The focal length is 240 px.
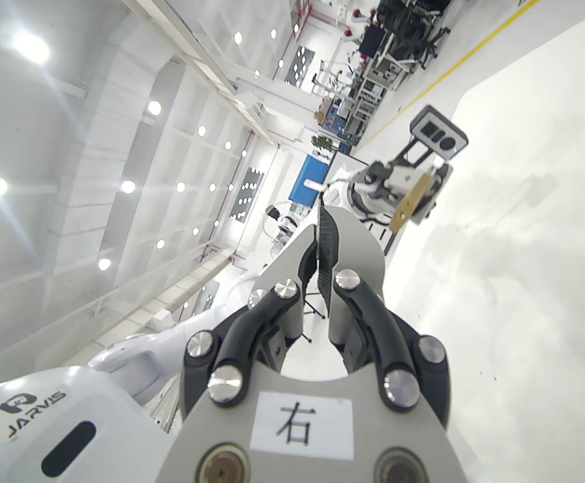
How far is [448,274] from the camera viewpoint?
1.283ft

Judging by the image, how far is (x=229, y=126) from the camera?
5.312m

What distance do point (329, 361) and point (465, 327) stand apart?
2.457m

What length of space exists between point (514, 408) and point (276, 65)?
276.69 inches

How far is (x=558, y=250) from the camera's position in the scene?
0.225 m

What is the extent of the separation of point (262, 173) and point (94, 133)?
13.338 feet

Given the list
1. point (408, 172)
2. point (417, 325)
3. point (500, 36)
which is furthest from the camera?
point (500, 36)

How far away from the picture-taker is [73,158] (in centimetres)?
258.2

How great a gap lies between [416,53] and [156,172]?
4.810m

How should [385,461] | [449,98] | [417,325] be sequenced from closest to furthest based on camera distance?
1. [385,461]
2. [417,325]
3. [449,98]

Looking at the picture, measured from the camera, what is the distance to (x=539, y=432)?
19.2cm

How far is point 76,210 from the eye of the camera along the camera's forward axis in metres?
2.909

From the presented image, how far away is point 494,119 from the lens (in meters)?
0.391

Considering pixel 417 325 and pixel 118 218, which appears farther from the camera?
pixel 118 218

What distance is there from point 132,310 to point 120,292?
2.334ft

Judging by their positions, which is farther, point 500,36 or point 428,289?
point 500,36

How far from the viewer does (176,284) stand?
5.884m

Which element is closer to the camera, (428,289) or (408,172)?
(408,172)

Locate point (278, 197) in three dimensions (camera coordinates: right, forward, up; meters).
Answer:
(-0.293, 6.453, 1.183)

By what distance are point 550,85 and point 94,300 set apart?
5.098 meters

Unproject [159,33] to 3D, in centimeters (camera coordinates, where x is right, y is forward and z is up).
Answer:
(-158.7, 260.6, 246.1)

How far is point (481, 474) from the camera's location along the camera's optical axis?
0.232 metres

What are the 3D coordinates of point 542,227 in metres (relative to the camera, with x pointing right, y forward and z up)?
(0.296, 0.251, 0.015)
